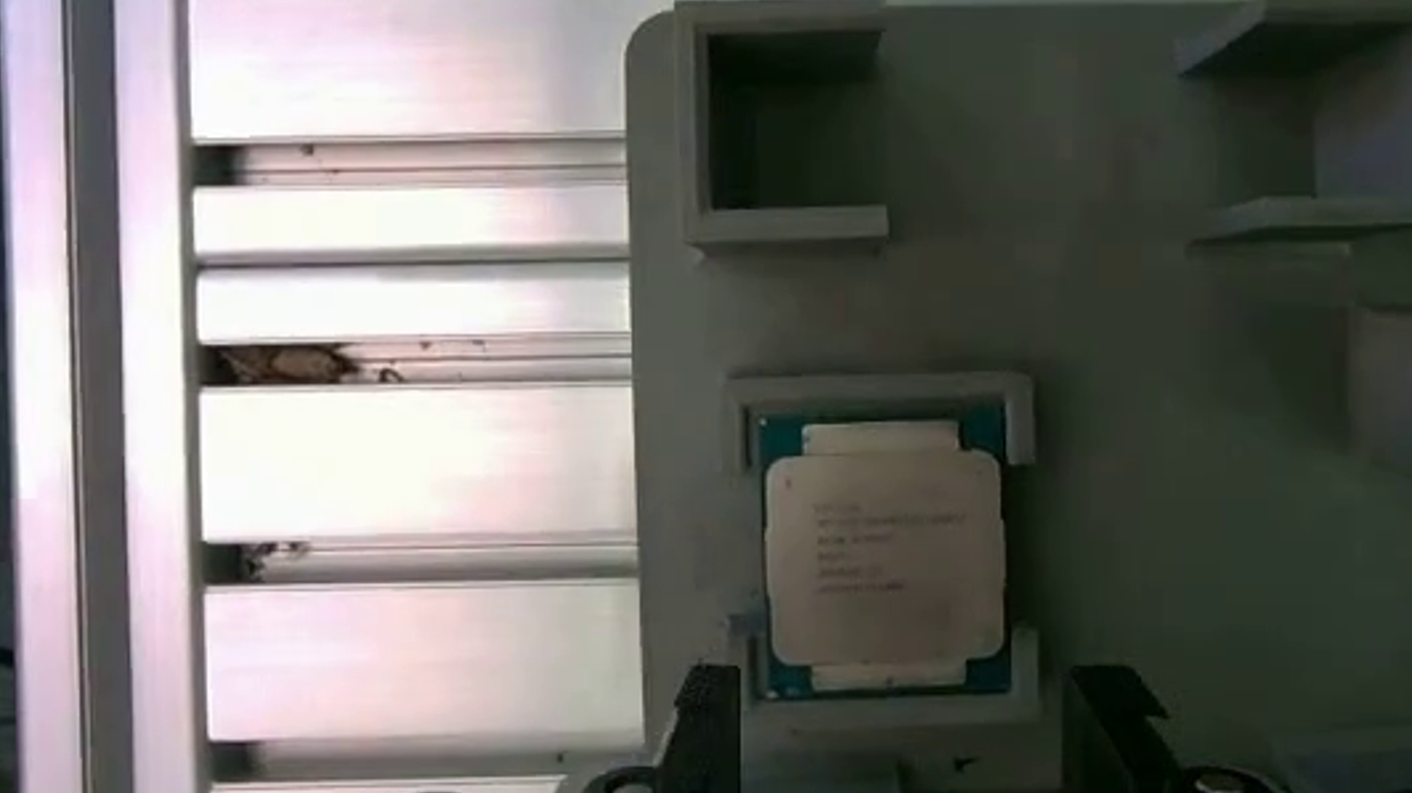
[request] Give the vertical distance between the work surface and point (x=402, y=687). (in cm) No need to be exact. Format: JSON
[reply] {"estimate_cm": 0}
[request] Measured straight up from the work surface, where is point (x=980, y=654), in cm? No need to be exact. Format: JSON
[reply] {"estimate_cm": 2}
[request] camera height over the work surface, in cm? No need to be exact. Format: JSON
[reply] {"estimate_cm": 21}
